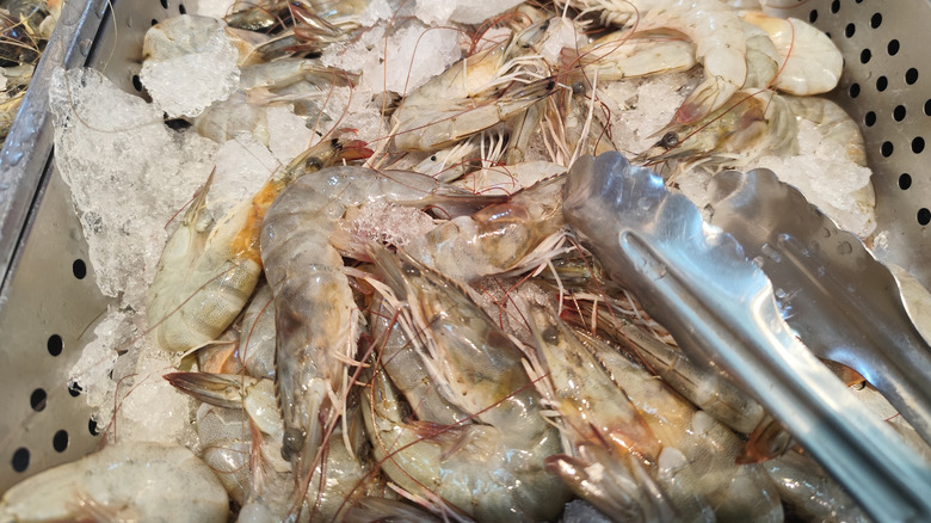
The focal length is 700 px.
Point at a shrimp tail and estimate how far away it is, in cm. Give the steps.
Location: (210, 387)
Opposite edges: (162, 376), (241, 394)
Span in pixels = sqrt((241 - 162)^2 + (394 - 376)^2) = 81 px
True span ≈ 2.6 cm
Depth = focal length * true span / span in pixels = 700 * 2.6 / 81 = 22.5 cm
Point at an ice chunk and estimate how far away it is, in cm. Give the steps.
Location: (123, 174)
Opposite edges: (92, 69), (140, 308)
Span in pixels = sqrt((140 - 92)^2 + (308 - 69)^2) = 244 px
True span ≈ 8.7 cm
Depth = focal length * true span / span in pixels = 700 * 8.7 / 244 = 25.0 cm
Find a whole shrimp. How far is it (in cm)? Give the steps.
Location: (324, 293)
Opposite edges: (297, 488), (357, 168)
Span in pixels = sqrt((357 - 297)^2 + (488 - 168)^2) = 326 px
True span ≈ 10.5 cm
Depth = focal length * true span / span in pixels = 700 * 10.5 / 326 = 22.5 cm
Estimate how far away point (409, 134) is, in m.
0.277
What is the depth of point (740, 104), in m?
0.286
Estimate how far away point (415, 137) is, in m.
0.277
